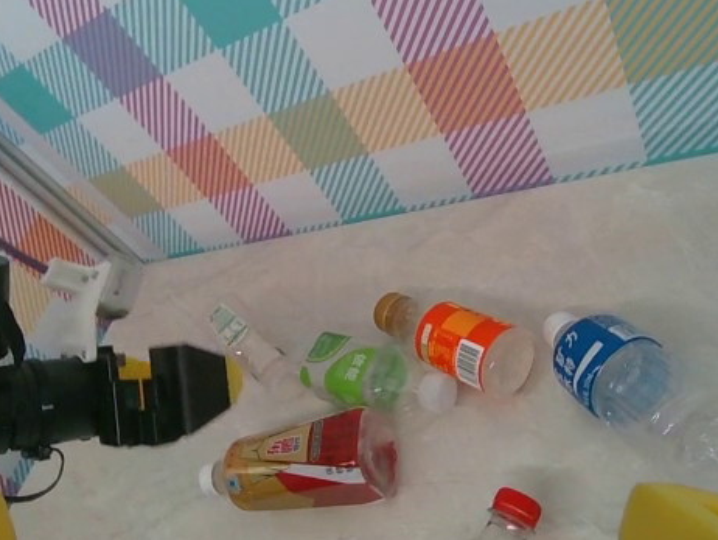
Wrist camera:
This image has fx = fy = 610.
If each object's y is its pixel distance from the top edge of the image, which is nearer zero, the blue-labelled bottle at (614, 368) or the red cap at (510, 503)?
the blue-labelled bottle
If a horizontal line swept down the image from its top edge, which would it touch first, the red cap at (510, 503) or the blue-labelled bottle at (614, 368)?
the blue-labelled bottle
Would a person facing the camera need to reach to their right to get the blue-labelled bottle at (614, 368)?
no
